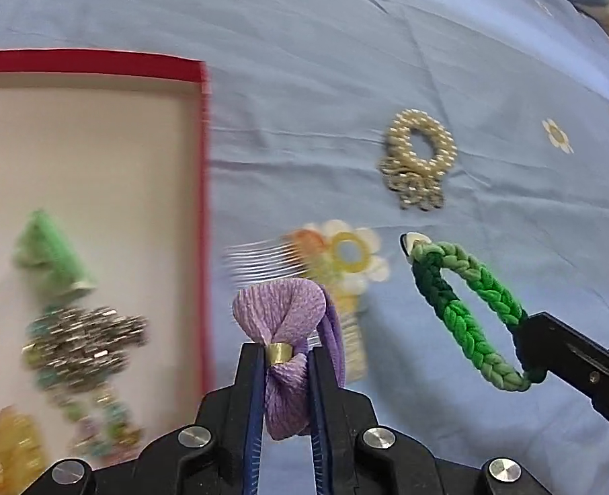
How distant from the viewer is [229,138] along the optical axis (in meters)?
0.244

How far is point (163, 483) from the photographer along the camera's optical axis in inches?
2.49

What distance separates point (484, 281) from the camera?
0.570ft

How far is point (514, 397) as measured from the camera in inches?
8.70

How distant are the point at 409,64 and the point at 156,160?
24.9 cm

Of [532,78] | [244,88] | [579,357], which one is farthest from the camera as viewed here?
[532,78]

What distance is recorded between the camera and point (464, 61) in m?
0.388

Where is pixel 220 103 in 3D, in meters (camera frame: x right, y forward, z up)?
(-0.054, 0.255, 0.094)

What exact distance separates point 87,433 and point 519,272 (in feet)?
0.936

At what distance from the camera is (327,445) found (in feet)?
0.262

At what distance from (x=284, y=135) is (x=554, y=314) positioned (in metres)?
0.234

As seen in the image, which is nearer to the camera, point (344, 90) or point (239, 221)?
point (239, 221)

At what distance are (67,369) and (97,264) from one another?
2.11 inches

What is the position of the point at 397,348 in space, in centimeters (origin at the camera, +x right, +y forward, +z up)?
(5.0, 21.2, -5.3)

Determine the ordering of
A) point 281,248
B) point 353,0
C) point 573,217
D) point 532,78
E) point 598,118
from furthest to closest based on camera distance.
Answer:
point 598,118 > point 532,78 > point 353,0 > point 573,217 > point 281,248

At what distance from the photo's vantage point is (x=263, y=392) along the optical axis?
0.104 m

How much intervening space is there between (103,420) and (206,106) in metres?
0.167

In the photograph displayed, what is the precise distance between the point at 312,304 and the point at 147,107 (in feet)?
0.583

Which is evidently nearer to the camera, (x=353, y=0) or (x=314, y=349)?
(x=314, y=349)

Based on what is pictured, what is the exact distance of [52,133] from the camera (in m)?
0.203

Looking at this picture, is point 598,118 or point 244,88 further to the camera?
point 598,118

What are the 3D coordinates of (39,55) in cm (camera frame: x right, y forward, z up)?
(-16.4, 20.1, 12.2)

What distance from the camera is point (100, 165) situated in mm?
205
